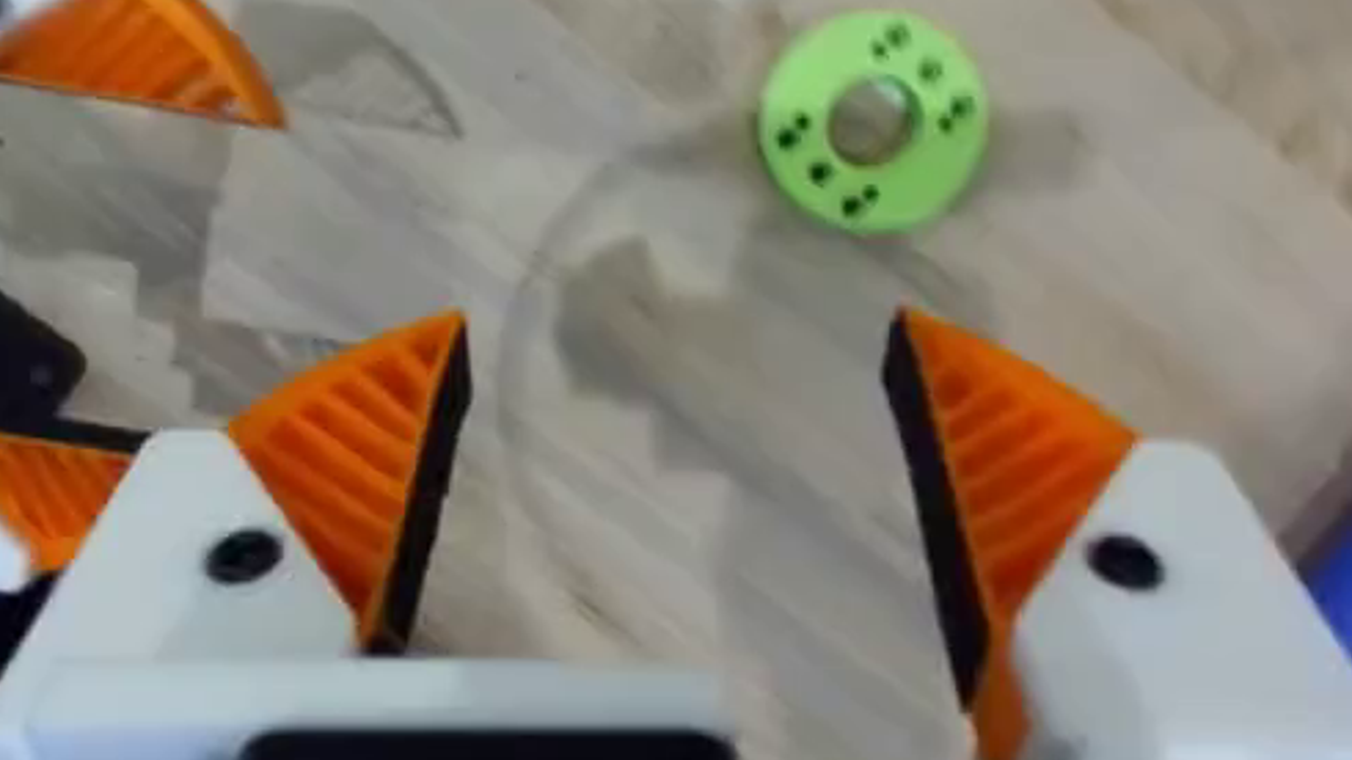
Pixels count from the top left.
Query: I'm about to grab the green disc. How wide is it (metres)? Roughly is fine. Number only.
Result: 0.09
Query: Checking: how far is the green disc from my camera right now (metres)? Roughly is fine. Number only.
Result: 0.41
